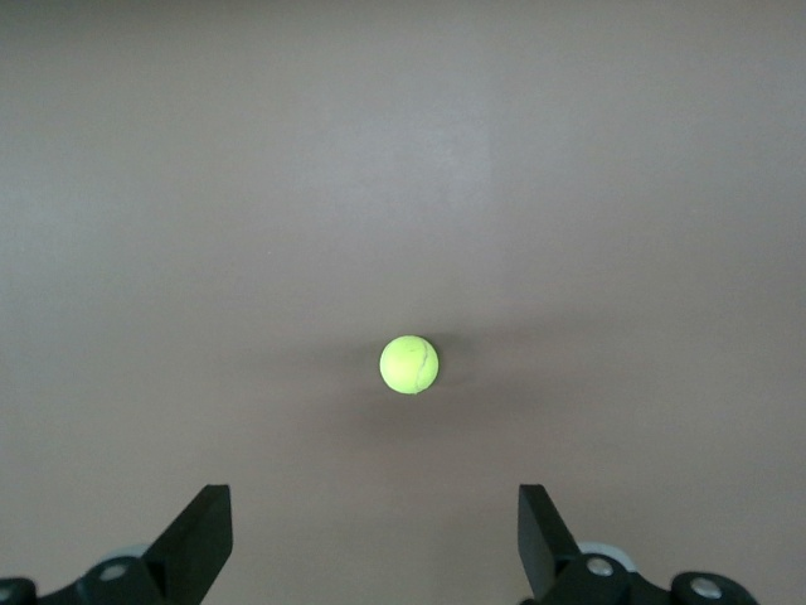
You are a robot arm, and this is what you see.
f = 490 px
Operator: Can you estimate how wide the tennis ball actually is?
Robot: The tennis ball measures 2.5 inches across.
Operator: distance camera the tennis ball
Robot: The distance from the camera to the tennis ball comes out to 21.0 inches.
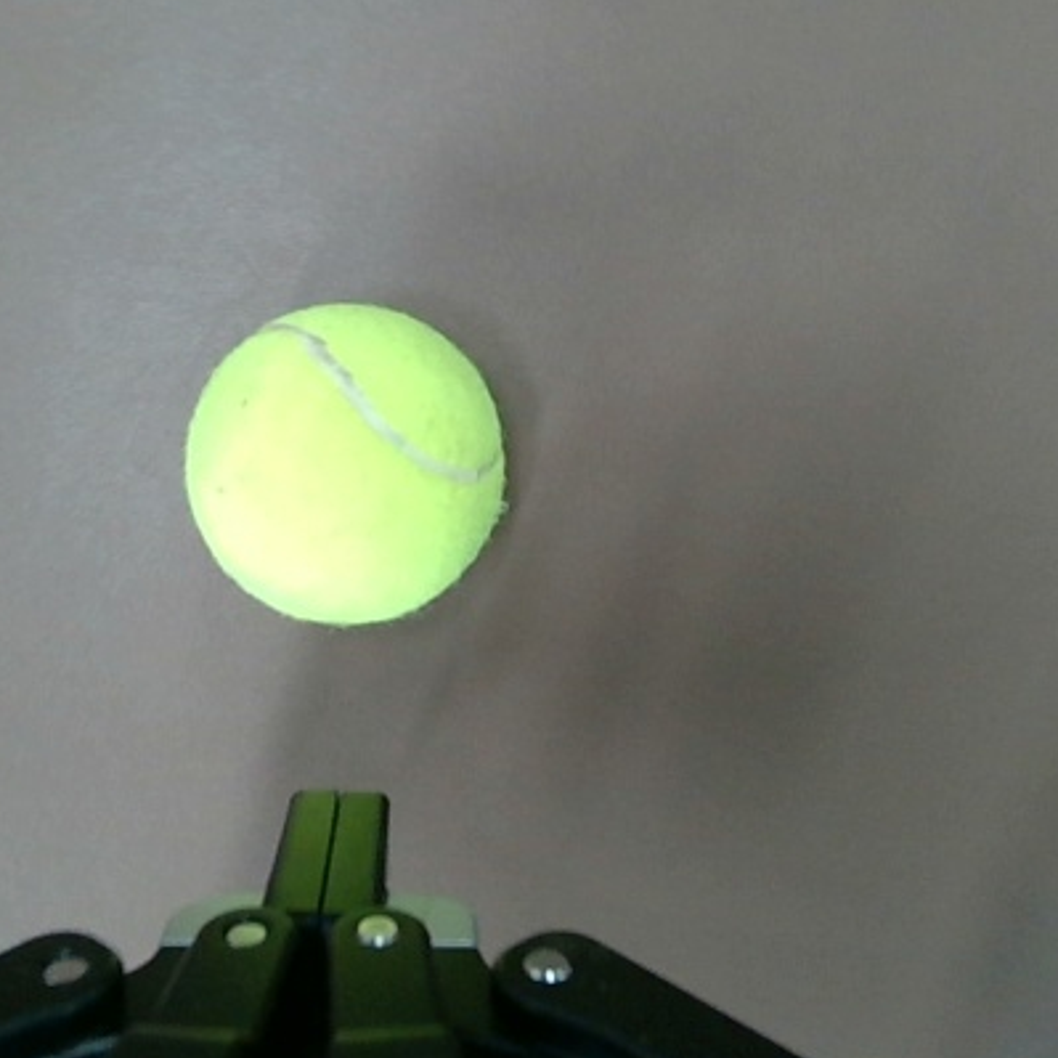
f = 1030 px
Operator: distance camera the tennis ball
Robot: The distance from the camera to the tennis ball comes out to 7.5 inches.
